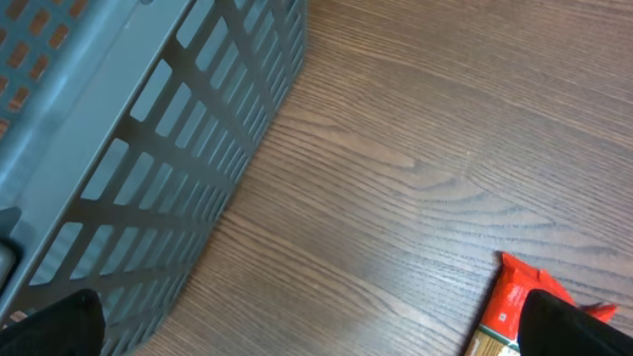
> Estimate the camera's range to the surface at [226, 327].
Roughly 36.4 cm.
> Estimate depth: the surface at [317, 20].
Roughly 41.3 cm.
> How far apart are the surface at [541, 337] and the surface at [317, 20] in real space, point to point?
Roughly 38.8 cm.
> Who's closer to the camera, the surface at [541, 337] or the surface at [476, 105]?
The surface at [541, 337].
